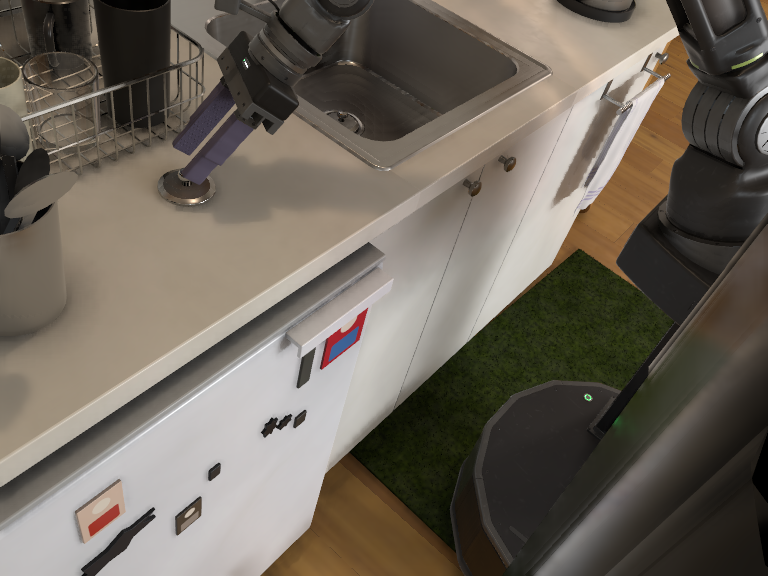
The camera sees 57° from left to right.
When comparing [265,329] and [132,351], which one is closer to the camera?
[132,351]

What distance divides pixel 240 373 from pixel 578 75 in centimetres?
83.9

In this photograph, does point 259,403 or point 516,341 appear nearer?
point 259,403

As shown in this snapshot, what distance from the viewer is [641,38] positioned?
142.4 cm

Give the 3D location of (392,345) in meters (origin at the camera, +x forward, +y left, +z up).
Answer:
(1.353, -0.016, -0.110)

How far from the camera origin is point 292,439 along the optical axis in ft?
3.481

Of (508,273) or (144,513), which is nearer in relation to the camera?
(144,513)

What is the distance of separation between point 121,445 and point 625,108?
3.875 ft

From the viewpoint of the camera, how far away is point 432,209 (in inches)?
42.91

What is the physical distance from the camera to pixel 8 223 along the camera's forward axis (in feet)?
2.112

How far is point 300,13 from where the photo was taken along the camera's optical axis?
0.720 m

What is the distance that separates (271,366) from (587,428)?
0.948 metres

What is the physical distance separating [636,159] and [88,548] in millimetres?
2613

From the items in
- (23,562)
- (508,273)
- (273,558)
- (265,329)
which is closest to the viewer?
(23,562)

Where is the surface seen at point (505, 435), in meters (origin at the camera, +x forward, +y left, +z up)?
(1.507, -0.258, -0.314)

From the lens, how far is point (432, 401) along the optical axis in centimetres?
182.9

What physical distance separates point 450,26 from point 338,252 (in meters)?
0.650

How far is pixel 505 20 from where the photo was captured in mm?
1356

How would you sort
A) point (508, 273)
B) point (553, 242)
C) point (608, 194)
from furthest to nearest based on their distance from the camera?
point (608, 194), point (553, 242), point (508, 273)

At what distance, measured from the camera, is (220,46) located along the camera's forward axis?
1.085 metres

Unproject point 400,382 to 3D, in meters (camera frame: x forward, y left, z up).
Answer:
(1.569, -0.037, -0.209)

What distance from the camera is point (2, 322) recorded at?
649 millimetres

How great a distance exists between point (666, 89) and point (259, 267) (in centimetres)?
307.4
